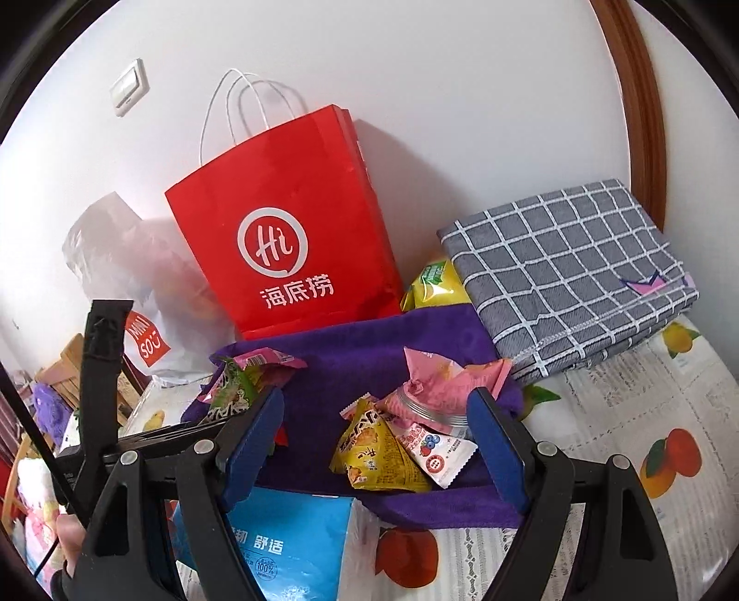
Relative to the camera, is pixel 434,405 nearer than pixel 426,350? Yes
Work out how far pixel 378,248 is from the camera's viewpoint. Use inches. 11.6 inches
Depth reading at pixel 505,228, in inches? 12.7 inches
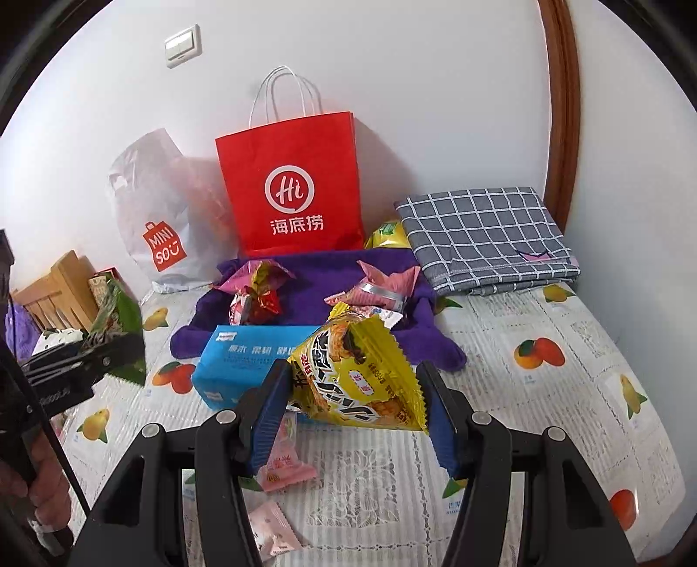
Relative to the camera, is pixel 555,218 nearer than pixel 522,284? No
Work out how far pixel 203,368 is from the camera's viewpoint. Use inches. 9.6 inches
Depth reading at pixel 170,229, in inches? 15.6 inches
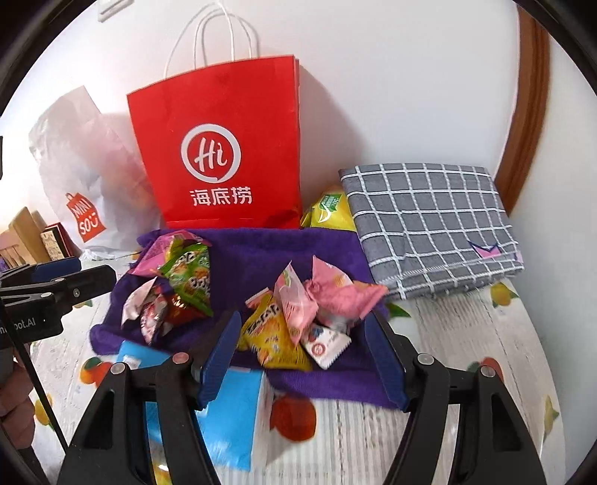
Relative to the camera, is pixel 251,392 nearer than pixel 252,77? Yes
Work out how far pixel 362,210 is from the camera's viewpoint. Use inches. 12.6 inches
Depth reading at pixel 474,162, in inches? 14.2 inches
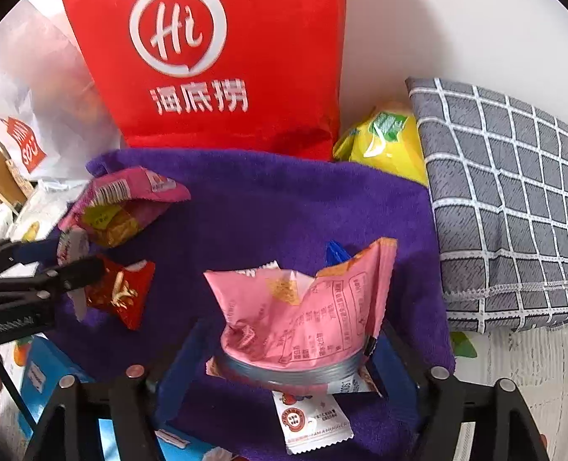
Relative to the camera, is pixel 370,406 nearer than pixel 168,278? Yes
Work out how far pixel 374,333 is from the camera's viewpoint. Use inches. 3.6 inches
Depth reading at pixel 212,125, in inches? 8.1 inches
